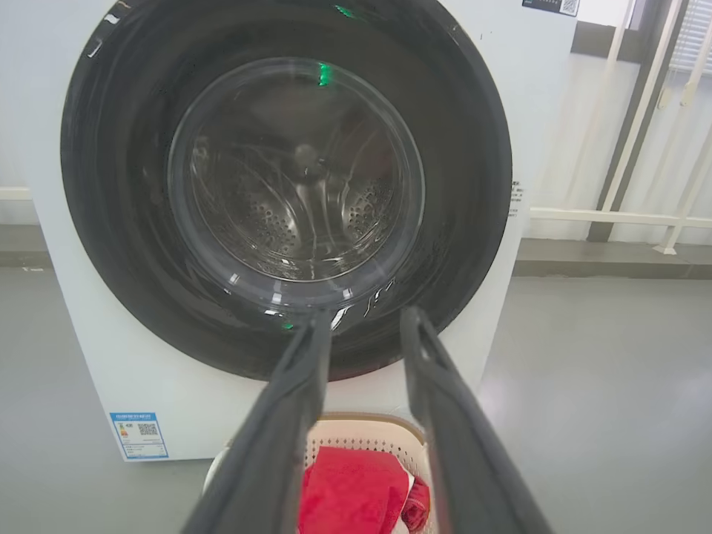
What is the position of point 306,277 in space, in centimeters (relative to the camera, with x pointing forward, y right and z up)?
(51.0, -6.9, -1.6)

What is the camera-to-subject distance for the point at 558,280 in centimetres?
136.1

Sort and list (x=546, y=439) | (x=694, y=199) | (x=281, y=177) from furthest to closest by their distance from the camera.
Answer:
(x=694, y=199) → (x=546, y=439) → (x=281, y=177)

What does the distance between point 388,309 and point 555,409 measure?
535 millimetres

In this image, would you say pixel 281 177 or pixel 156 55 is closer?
pixel 156 55

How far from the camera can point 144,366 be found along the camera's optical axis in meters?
0.498

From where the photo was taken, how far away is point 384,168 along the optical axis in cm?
43.6

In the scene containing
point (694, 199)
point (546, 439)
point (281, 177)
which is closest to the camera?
point (281, 177)

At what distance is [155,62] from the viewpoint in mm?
327

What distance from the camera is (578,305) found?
1.185 meters

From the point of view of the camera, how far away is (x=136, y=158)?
37.2 centimetres

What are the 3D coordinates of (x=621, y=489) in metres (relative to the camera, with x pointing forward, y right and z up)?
(0.589, 0.449, -0.378)

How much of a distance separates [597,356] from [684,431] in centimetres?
24.8

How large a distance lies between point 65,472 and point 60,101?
1.900 ft

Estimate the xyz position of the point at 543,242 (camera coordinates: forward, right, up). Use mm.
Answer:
(1536, 811, 103)

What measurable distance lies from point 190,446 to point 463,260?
1.661 ft

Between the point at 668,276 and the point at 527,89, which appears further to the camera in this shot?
the point at 668,276

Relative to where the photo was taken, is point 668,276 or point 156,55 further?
point 668,276

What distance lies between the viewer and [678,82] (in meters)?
1.194

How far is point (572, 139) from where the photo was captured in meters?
1.315

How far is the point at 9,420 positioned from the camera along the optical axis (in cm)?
66.6

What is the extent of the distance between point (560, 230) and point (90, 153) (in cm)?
167.7

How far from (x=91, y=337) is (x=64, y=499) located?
0.291 meters
